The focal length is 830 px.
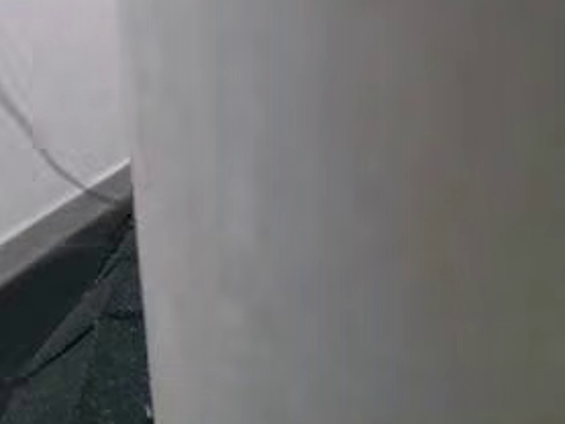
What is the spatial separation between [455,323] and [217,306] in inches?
0.63

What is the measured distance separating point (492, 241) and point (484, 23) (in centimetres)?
1.3

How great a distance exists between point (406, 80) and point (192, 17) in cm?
1.4

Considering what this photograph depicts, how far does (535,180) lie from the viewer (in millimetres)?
49

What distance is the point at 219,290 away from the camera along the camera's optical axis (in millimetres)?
57

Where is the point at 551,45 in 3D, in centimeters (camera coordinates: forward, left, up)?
(4.6, -1.5, 0.9)

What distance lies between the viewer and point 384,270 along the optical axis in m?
0.052

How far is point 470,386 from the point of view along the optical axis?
5.5 cm

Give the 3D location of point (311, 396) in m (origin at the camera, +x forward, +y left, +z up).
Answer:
(0.057, -0.002, -0.012)

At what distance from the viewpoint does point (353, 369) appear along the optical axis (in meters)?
0.056

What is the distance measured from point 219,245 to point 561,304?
0.88 inches

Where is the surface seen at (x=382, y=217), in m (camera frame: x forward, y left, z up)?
(0.051, -0.006, 0.000)

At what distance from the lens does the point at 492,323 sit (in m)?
0.053

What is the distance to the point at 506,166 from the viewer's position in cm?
4.9

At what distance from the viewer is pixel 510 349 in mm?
54

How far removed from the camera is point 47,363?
8.0 centimetres
